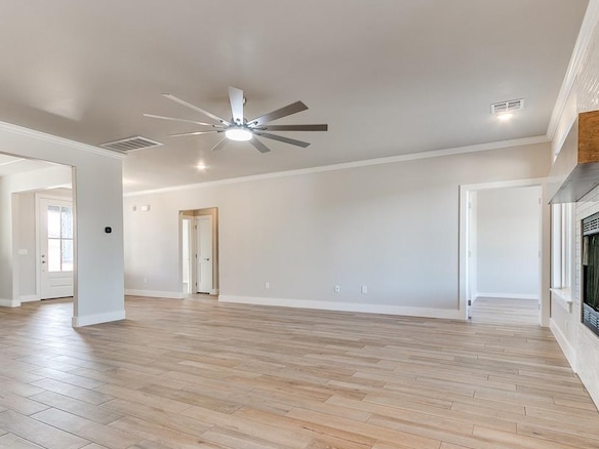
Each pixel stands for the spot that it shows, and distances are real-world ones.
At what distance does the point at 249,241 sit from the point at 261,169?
1572 millimetres

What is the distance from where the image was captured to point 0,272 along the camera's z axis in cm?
757

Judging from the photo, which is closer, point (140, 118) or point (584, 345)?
point (584, 345)

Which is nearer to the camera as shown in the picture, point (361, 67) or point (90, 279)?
point (361, 67)

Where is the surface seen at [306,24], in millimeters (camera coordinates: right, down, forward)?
(47, -1391, 2533)

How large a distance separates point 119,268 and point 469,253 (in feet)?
19.6

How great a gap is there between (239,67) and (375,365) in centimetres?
297

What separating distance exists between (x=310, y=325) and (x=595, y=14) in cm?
444

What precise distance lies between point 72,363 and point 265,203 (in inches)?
180

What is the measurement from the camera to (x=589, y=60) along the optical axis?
8.76ft

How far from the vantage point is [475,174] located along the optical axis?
556cm

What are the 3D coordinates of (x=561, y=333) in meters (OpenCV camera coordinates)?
(2.88, 1.20, 3.93)

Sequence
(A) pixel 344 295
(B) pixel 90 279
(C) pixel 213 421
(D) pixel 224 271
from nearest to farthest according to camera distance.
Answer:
(C) pixel 213 421 < (B) pixel 90 279 < (A) pixel 344 295 < (D) pixel 224 271

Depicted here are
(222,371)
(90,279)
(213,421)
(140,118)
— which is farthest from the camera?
(90,279)

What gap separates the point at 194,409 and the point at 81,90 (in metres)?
3.15

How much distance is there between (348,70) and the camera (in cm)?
319

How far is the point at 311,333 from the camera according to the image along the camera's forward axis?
476cm

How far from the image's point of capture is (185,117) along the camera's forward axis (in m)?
4.25

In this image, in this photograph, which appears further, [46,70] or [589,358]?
[46,70]

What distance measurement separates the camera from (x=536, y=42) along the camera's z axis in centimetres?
277

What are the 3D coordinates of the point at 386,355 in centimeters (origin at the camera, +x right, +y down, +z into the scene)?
(90, 137, 373)

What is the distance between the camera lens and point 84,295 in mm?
5368

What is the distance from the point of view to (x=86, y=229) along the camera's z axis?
5.46 metres
